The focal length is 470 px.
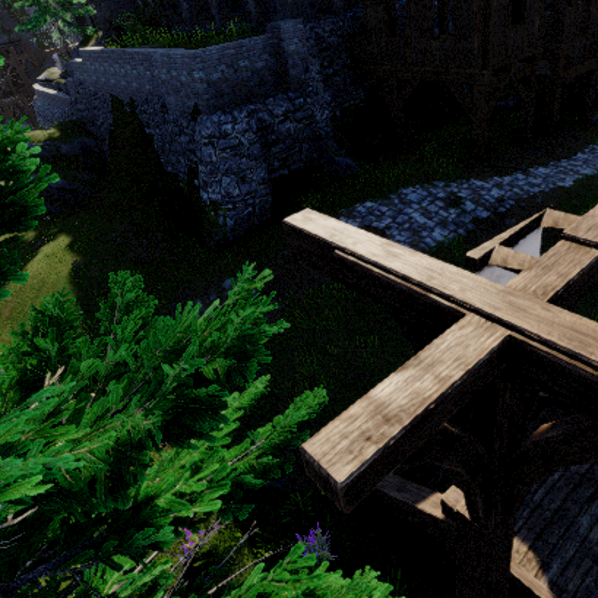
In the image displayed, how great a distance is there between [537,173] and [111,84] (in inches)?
773

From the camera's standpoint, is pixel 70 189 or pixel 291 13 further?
pixel 70 189

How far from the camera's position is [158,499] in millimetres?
4184

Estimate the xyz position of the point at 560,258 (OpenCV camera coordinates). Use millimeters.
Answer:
(1506, -236, 2531)

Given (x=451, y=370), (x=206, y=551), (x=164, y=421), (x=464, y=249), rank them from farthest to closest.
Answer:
(x=464, y=249) > (x=206, y=551) > (x=164, y=421) > (x=451, y=370)

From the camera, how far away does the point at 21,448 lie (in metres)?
2.87

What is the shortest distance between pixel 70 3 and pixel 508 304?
44891 millimetres

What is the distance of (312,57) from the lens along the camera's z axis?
55.4 feet

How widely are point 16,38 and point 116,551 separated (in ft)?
222

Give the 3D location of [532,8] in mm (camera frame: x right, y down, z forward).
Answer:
(7600, -9435, 13978)

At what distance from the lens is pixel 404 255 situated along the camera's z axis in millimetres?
2792

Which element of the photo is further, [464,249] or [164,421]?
[464,249]

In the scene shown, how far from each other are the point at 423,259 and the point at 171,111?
17.9 meters

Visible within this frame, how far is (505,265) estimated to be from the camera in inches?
112

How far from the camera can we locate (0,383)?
439 cm

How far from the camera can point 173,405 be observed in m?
2.60

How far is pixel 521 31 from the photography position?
14065 mm

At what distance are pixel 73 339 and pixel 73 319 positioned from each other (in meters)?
0.19

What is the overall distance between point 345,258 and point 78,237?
21519 mm

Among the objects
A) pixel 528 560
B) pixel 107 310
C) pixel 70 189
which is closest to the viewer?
pixel 107 310

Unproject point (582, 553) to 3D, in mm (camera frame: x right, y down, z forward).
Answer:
(3826, 3402, 6102)

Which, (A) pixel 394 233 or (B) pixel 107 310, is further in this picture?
(A) pixel 394 233

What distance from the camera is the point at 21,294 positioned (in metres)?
19.5
